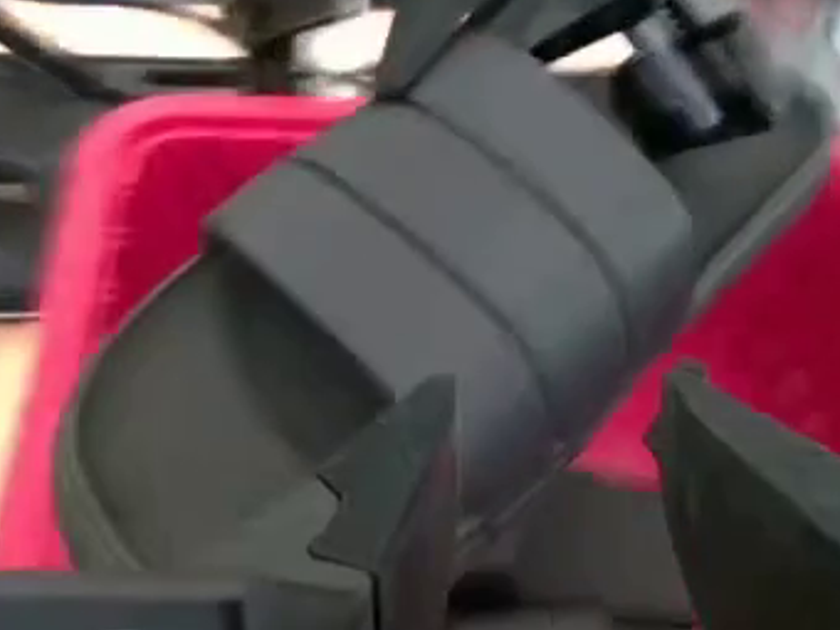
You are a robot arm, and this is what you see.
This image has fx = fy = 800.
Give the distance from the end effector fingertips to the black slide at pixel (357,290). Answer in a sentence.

The black slide at pixel (357,290) lies roughly 7.4 centimeters from the fingertips.

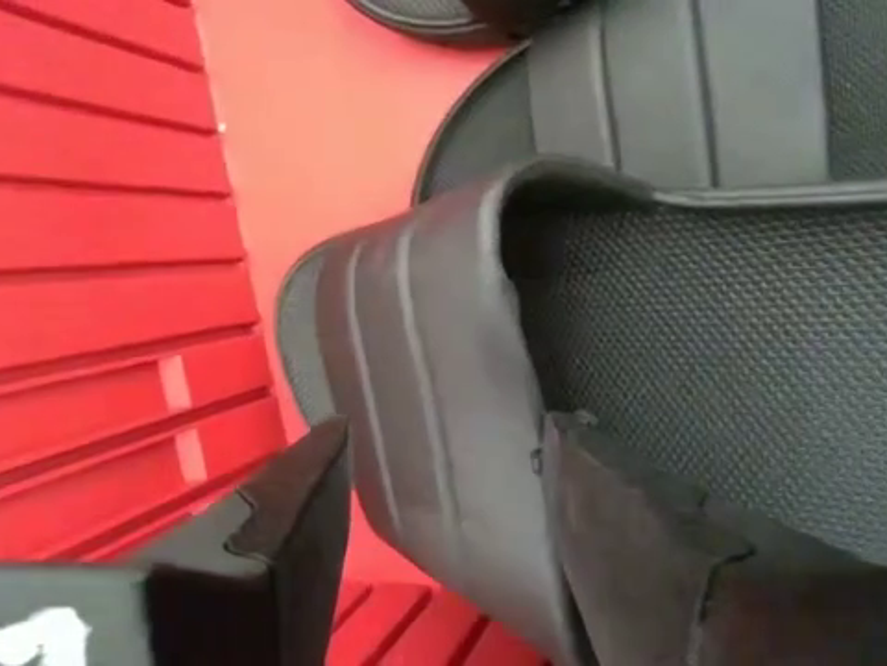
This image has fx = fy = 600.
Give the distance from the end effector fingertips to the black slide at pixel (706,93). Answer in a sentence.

The black slide at pixel (706,93) lies roughly 12.0 centimeters from the fingertips.

